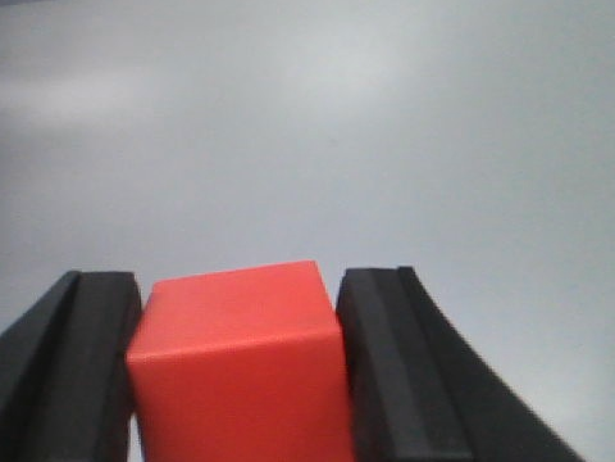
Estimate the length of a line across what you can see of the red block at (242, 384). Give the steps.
True span ≈ 3.7 cm
Edge pixels: (136, 398), (344, 372)
Span in the image = √((344 - 136)² + (398 - 372)²) = 210 px
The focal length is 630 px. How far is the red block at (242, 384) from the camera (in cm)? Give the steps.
Distance = focal length · true span / span in the image = 630 · 3.7 / 210 = 11.1 cm
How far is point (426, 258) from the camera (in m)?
1.228
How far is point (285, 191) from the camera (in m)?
1.316
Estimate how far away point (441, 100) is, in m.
1.434
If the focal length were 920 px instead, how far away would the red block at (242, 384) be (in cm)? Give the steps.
Distance = focal length · true span / span in the image = 920 · 3.7 / 210 = 16.2 cm
